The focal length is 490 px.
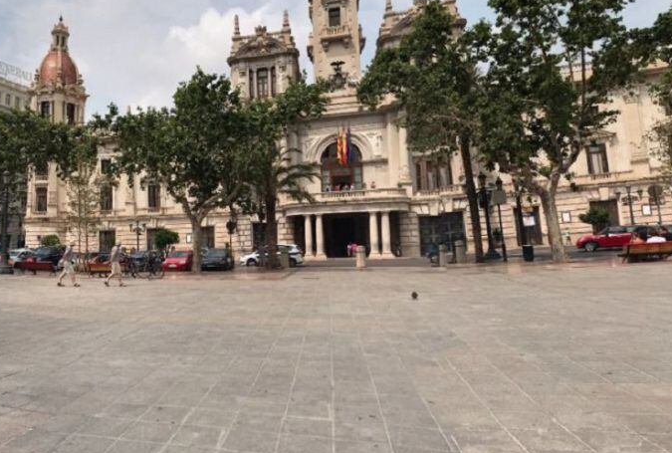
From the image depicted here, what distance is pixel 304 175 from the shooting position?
2979 cm

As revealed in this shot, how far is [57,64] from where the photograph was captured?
192 ft

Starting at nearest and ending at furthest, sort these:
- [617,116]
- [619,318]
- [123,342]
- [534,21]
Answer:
[123,342] < [619,318] < [534,21] < [617,116]

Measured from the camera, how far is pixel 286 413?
4674 mm

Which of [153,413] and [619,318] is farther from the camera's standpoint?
[619,318]

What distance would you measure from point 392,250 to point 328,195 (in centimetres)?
749

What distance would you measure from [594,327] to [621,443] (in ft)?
16.8

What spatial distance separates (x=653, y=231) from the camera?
29647mm

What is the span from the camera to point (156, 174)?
88.6 ft

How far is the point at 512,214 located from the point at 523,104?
19.9 meters

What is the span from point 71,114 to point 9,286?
155 feet

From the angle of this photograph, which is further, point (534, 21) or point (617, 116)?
point (617, 116)

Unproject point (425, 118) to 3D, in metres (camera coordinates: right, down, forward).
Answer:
(4.88, -5.94, 26.63)

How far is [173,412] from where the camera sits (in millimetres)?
4648

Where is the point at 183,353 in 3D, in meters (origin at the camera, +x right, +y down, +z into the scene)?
(-2.21, 1.83, 7.11)

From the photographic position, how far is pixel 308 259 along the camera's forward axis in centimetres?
4232

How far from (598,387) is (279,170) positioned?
77.1ft

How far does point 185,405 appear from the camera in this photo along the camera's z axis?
15.9 ft

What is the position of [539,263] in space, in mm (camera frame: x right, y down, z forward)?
(9852, 1725, 24383)

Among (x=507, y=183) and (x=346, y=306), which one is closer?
(x=346, y=306)

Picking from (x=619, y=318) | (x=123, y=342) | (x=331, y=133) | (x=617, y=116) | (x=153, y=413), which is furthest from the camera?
(x=331, y=133)

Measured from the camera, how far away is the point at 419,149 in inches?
1163

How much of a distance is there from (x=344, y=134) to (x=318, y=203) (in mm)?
7566
